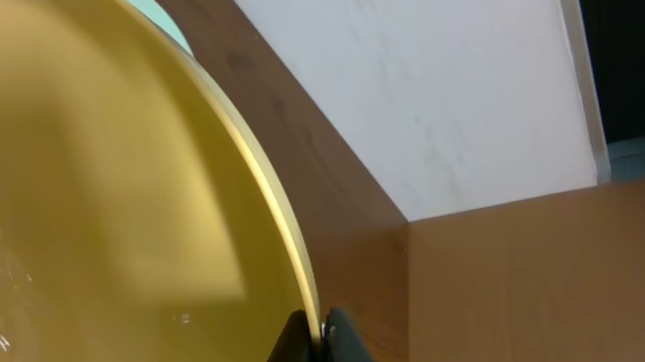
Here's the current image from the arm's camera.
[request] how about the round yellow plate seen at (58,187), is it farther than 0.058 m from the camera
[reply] Yes
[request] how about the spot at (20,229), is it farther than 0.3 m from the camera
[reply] No
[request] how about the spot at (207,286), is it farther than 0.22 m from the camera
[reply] No
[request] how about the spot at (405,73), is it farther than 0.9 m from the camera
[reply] No
